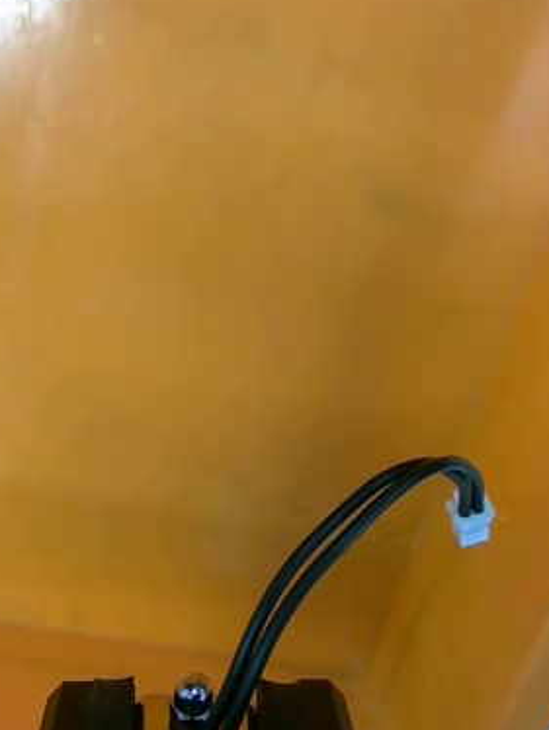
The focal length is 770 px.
How far back from the lens is the point at (151, 65) in mm? -> 201
Find the depth of the point at (30, 51). (Unit: mm) -> 194
How far does the point at (282, 410) lie from the point of view of this shot in mm? -> 245
